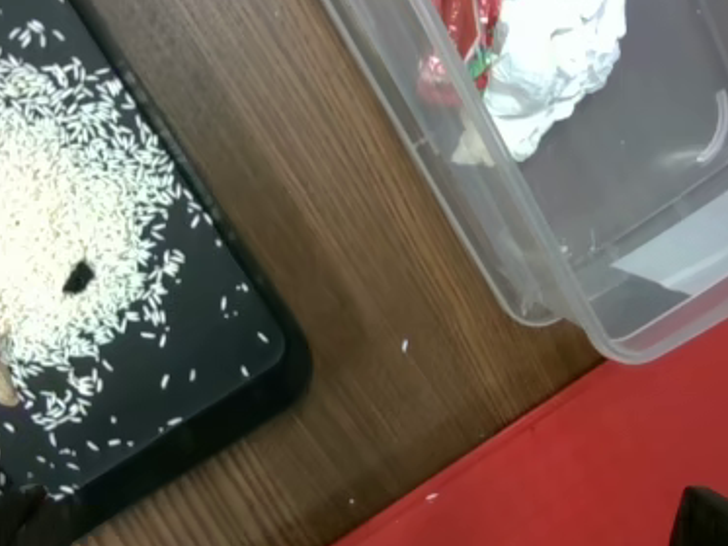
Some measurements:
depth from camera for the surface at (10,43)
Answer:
~11.0 inches
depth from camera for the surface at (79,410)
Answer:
~12.0 inches
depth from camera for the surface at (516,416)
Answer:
~13.8 inches
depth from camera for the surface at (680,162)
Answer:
~13.5 inches
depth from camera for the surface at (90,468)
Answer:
~12.2 inches
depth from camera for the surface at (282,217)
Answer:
~12.3 inches
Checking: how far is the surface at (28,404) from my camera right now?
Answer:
~11.8 inches
